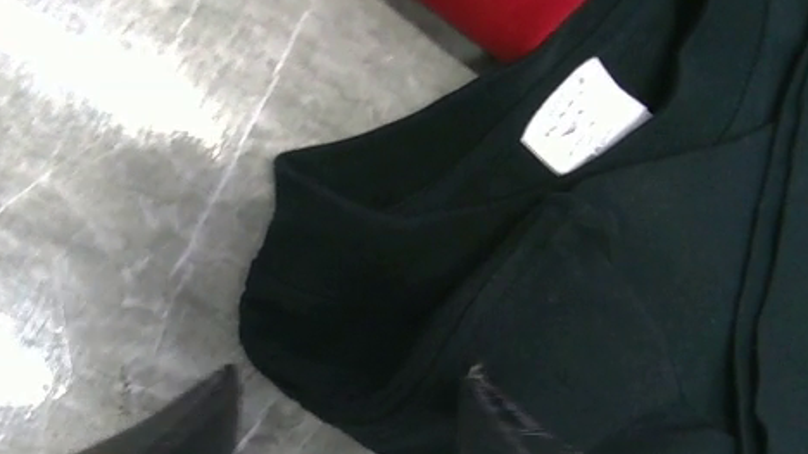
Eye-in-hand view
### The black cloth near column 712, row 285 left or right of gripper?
Right

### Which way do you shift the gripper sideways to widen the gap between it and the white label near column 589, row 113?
Left

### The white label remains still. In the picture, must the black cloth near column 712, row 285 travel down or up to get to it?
Up

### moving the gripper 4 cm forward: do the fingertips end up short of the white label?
Yes

